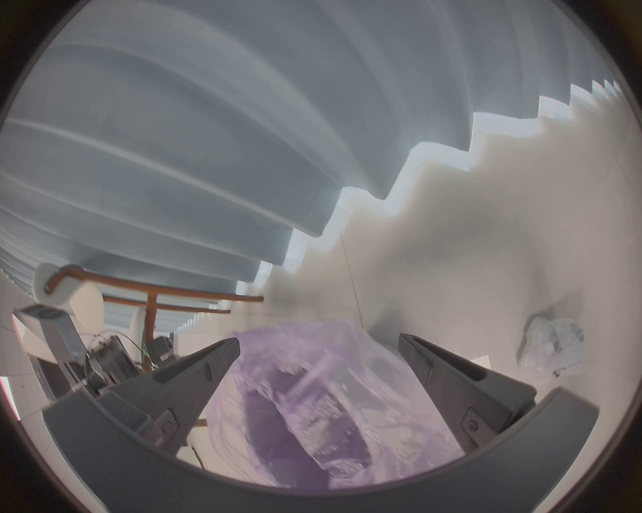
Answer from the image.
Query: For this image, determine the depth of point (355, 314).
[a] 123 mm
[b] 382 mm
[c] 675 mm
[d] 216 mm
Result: b
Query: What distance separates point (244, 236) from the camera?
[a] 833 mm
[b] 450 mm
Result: b
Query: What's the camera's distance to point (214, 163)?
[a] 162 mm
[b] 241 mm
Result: b
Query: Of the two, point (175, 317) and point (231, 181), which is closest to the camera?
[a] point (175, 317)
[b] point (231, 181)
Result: b
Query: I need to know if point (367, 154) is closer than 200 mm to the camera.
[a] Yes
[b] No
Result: b
